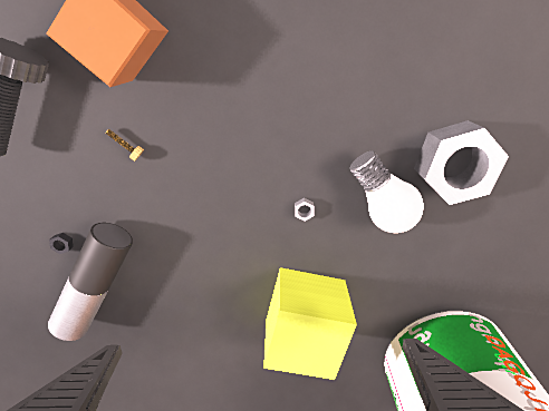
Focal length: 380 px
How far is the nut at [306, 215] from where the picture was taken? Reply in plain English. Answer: Estimated at 19.9 centimeters.
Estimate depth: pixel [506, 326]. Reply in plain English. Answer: Pixel [506, 326] sits about 22.9 centimeters away.
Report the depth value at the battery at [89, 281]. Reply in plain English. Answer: It's roughly 19.6 centimeters from the lens.
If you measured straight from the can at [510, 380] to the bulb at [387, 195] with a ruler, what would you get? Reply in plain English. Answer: Estimated: 10.4 centimeters.
